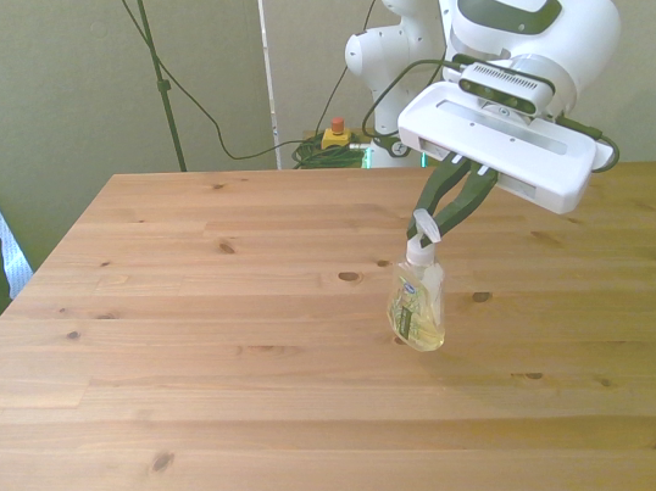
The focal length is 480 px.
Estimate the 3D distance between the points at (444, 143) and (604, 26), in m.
0.208
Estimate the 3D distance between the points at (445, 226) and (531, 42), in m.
0.219
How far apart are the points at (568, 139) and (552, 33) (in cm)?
12.6
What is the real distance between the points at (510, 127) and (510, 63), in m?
0.070
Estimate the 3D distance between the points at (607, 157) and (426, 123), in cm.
17.3
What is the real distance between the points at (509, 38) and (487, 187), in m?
0.171
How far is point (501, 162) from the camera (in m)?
0.454
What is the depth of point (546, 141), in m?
0.456
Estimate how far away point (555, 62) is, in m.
0.475
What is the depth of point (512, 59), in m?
0.500
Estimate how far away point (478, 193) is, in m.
0.460
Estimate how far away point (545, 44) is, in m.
0.492
